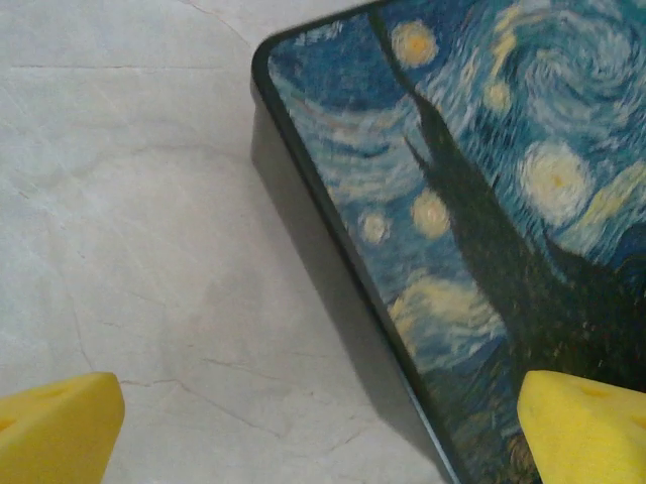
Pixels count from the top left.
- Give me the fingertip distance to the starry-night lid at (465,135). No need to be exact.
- approx. 0.10 metres
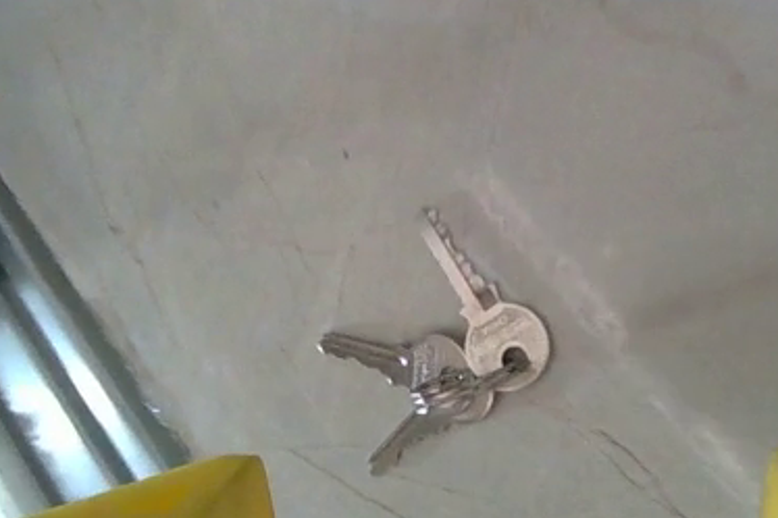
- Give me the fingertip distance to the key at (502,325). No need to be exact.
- approx. 0.06 metres
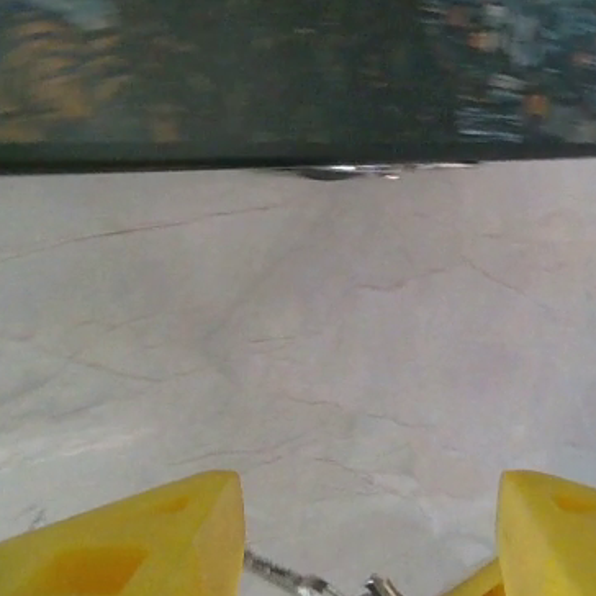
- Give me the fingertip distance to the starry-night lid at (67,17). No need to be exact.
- approx. 0.08 metres
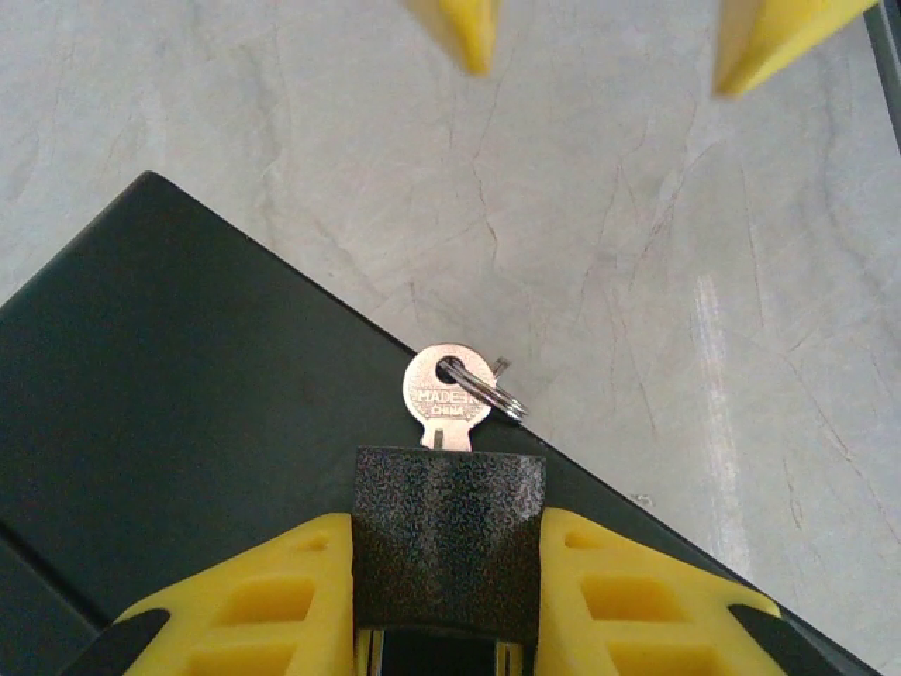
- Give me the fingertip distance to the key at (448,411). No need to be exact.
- approx. 0.02 metres
